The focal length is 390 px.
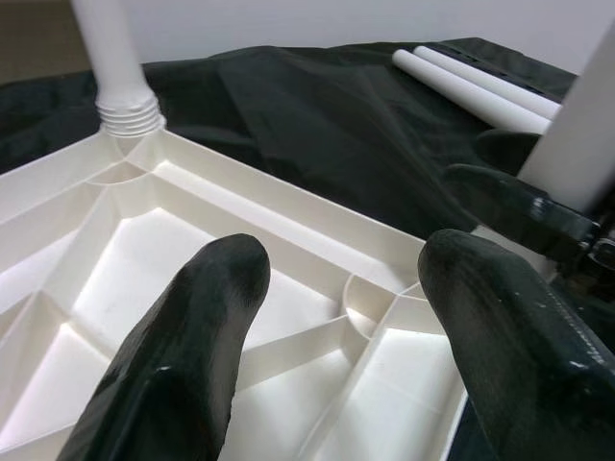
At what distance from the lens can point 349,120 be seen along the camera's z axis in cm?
44.0

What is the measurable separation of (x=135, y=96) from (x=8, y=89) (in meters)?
0.255

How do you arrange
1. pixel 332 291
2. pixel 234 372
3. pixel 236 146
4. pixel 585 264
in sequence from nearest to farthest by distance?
pixel 234 372
pixel 585 264
pixel 332 291
pixel 236 146

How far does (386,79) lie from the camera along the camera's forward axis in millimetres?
535

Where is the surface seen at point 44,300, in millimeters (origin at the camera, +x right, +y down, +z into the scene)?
(-144, 38, 207)

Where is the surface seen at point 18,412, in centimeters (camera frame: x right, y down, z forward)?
(-13.9, 8.7, 18.3)

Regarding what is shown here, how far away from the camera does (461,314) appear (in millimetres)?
79

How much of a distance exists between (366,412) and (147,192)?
0.222m

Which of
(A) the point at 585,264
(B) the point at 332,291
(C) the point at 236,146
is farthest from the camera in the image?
(C) the point at 236,146

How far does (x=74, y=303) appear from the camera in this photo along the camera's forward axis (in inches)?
9.05

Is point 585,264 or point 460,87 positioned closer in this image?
point 585,264

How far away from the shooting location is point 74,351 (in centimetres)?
20.9

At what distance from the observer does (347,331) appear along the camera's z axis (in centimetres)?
22.2

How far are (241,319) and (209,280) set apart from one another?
0.048 ft

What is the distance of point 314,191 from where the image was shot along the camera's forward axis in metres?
0.343

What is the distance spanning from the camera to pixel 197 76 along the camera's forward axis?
491mm

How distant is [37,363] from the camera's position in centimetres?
20.0

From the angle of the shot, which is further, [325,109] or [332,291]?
[325,109]

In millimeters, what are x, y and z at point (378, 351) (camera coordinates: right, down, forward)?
(37, 67, 213)

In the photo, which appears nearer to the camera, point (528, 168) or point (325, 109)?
point (528, 168)

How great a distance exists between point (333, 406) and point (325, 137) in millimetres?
288

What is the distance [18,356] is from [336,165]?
0.930ft

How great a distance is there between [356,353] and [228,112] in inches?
12.45
